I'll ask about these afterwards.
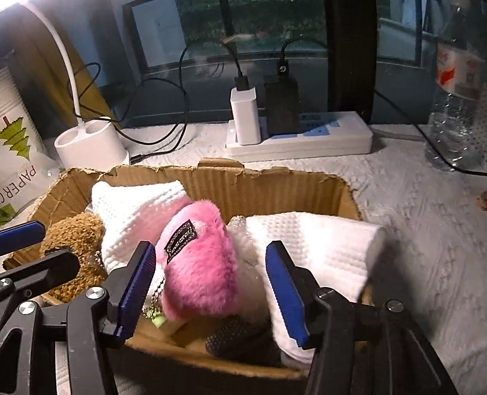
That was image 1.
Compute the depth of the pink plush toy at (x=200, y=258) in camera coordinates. around 11cm
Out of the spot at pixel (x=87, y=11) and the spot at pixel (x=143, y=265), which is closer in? the spot at pixel (x=143, y=265)
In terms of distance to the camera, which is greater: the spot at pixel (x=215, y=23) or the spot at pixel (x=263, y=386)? the spot at pixel (x=215, y=23)
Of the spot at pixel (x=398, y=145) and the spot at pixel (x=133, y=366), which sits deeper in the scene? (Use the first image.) the spot at pixel (x=398, y=145)
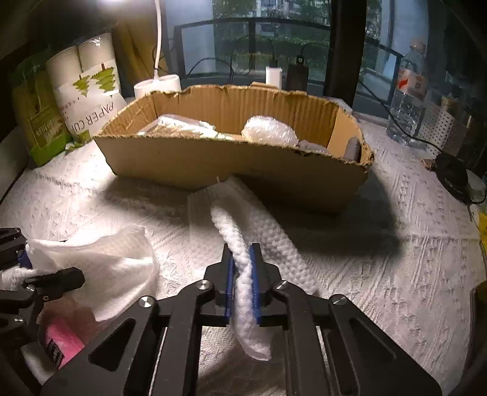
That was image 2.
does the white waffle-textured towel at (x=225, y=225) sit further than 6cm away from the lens yes
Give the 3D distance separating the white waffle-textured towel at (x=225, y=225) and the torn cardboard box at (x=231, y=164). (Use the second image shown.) around 4cm
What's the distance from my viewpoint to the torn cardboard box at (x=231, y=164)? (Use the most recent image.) around 13cm
